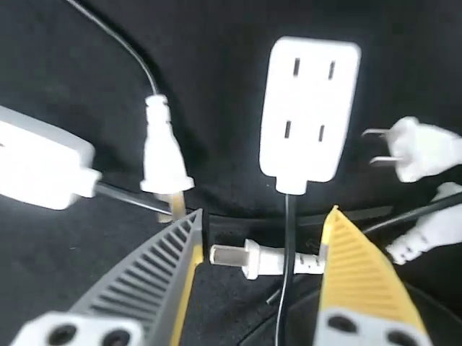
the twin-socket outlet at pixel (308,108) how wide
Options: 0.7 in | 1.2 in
1.2 in
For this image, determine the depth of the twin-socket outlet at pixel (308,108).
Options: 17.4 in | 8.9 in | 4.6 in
4.6 in
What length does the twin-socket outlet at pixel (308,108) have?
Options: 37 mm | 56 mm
56 mm
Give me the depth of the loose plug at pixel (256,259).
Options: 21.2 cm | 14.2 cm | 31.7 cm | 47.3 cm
14.2 cm
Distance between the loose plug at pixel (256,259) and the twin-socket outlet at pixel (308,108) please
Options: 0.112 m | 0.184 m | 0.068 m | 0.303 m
0.068 m
